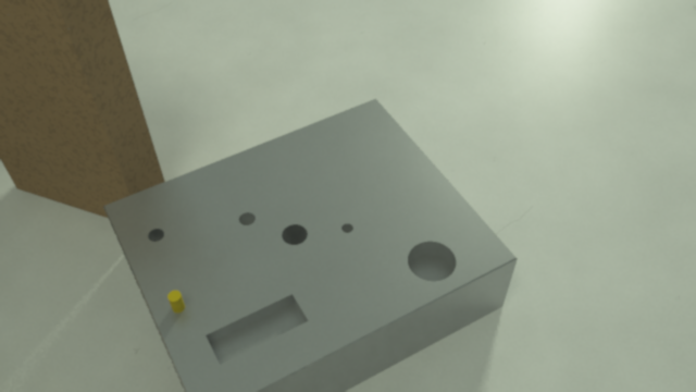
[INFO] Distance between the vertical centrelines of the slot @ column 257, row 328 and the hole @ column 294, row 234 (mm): 40 millimeters
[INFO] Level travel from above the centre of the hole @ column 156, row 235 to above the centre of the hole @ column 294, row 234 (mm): 51 millimeters
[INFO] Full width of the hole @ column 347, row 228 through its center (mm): 4 millimeters
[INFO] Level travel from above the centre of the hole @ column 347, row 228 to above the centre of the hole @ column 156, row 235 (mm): 71 millimeters
